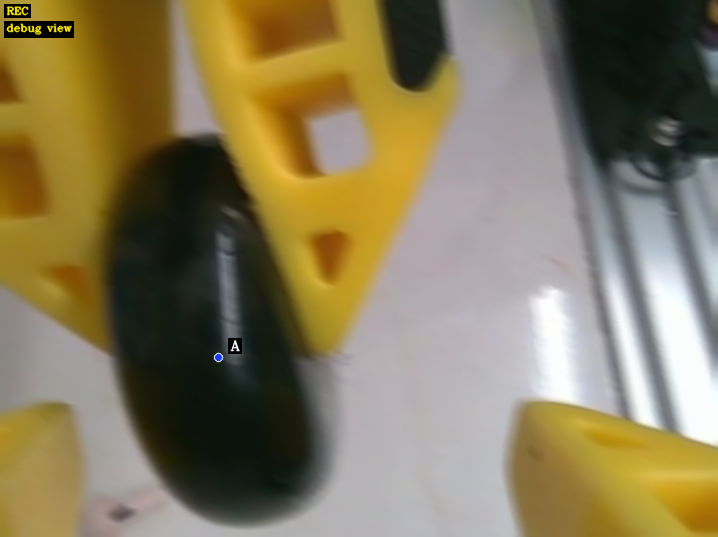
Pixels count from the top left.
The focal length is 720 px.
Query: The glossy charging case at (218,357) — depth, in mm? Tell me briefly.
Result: Depth: 75 mm.
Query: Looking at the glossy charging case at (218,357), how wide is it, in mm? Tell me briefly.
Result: Around 21 mm, I'd say.
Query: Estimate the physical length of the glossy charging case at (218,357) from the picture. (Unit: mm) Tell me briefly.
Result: It comes to about 44 mm.
